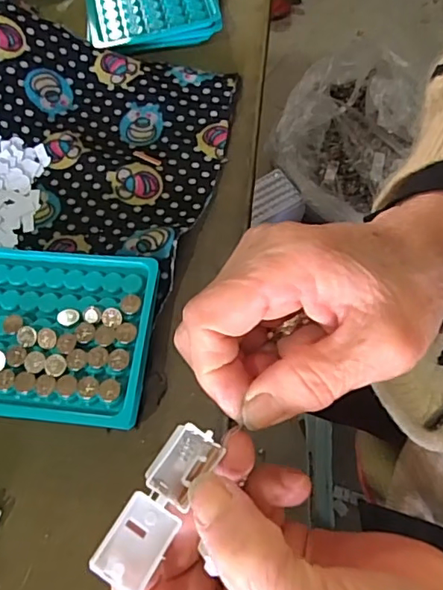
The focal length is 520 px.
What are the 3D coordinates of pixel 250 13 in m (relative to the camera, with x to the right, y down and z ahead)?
(0.023, -0.225, 0.410)

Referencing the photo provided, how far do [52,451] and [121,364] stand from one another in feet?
0.205

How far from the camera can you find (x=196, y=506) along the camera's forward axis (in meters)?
0.179

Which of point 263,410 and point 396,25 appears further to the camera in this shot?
point 396,25

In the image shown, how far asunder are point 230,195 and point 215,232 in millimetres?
30

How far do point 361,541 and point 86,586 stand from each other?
0.139 meters

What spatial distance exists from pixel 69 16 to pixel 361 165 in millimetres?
690

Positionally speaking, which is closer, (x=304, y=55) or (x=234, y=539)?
(x=234, y=539)

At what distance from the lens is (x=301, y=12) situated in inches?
56.03

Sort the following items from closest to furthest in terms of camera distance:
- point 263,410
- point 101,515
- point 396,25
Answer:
point 263,410 < point 101,515 < point 396,25

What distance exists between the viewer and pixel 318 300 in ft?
0.605

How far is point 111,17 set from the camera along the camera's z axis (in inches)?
15.34

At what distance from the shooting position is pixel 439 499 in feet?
0.978

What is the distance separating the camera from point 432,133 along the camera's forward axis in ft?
0.882

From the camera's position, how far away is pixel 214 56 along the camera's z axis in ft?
1.297

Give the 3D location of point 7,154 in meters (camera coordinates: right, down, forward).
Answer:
(-0.147, -0.097, 0.352)

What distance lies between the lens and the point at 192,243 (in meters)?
0.328

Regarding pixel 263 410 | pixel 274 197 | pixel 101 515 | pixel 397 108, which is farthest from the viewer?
pixel 274 197

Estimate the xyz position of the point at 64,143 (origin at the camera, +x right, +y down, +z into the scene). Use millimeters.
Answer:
(-107, -104, 350)

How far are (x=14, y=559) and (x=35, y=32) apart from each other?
328mm

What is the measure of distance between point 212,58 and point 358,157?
672mm

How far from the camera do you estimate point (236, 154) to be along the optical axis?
354 millimetres

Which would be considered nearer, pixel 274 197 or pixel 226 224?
pixel 226 224
